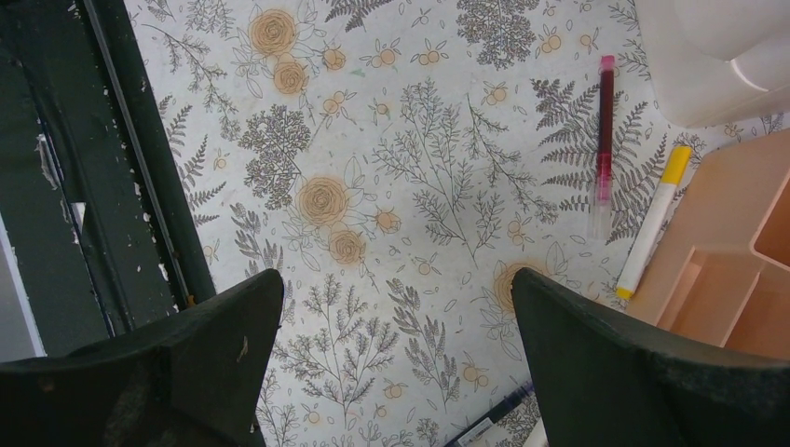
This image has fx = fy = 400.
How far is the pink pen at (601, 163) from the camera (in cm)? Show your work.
True size ≈ 14.0 cm
Edge pixels: (599, 238), (605, 56)
Apparent size = sqrt((605 - 599)^2 + (238 - 56)^2) = 182 px
Depth = focal length * true size / apparent size = 400 * 14.0 / 182 = 30.8 cm
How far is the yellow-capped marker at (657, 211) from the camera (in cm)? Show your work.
True size ≈ 12.2 cm
Edge pixels: (622, 297), (684, 146)
Apparent size = sqrt((684 - 622)^2 + (297 - 146)^2) = 163 px
Depth = focal length * true size / apparent size = 400 * 12.2 / 163 = 29.9 cm
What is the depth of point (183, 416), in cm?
8.2
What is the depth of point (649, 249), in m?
0.298
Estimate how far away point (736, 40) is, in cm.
15.3
